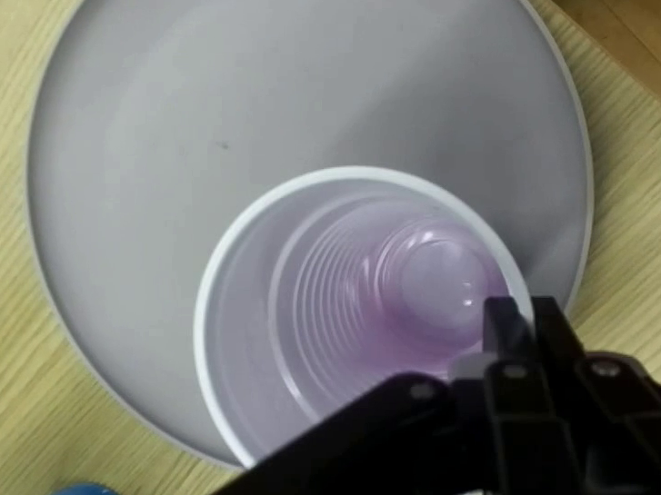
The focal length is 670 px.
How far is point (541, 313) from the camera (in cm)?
15.5
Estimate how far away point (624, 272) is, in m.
0.295
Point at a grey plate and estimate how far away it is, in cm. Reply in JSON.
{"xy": [265, 65], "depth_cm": 31.0}
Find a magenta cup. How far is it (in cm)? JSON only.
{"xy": [357, 267], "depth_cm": 23.3}
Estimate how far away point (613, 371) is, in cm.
12.6
